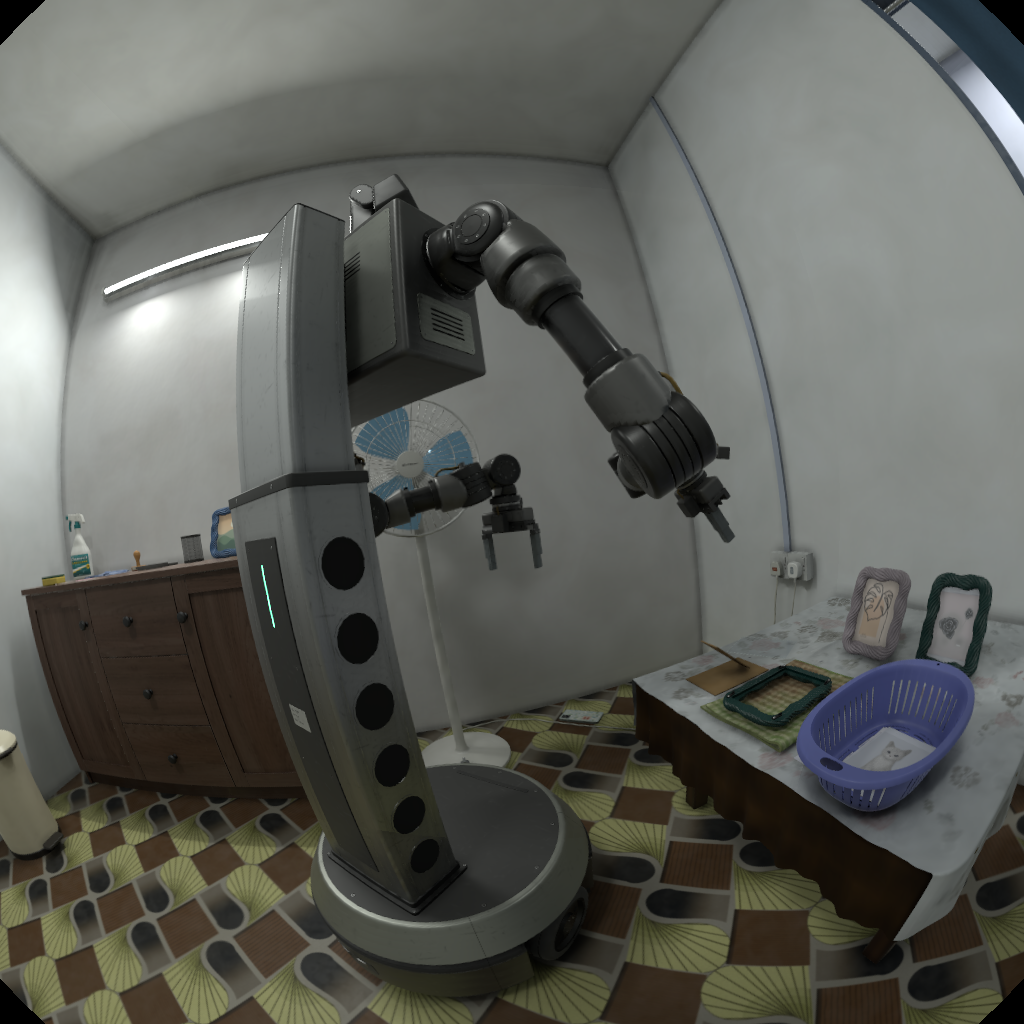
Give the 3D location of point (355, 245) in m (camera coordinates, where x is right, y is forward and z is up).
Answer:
(-0.238, 0.515, 0.406)

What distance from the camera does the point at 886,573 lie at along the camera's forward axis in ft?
2.017

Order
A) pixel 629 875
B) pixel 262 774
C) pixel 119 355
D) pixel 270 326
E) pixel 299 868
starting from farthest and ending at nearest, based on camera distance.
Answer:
1. pixel 119 355
2. pixel 262 774
3. pixel 299 868
4. pixel 629 875
5. pixel 270 326

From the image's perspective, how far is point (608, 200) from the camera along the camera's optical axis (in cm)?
169.0

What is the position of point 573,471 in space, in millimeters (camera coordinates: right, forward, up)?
(240, 1614, 158)

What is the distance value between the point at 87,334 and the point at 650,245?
2.752 metres

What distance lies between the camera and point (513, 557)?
5.111ft

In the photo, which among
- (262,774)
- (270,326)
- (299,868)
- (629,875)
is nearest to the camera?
(270,326)

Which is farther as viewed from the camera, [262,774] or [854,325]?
[262,774]

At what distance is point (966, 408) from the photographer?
521 millimetres

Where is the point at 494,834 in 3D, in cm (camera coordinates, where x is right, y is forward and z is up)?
(-3.2, 59.6, -58.1)

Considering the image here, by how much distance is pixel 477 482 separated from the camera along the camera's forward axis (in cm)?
87.0

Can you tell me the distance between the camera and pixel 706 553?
5.487 feet

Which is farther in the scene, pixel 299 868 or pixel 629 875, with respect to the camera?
pixel 299 868

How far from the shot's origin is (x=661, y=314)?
65.89 inches

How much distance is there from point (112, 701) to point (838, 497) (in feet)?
7.895

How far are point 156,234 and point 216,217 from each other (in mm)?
366

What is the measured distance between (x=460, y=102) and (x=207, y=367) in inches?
61.43

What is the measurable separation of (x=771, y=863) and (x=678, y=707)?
0.480 m

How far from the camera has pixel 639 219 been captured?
161.2 cm

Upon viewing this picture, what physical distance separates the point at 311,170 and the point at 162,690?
7.381 ft

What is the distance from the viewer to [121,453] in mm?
1197

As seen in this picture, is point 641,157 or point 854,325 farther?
point 641,157
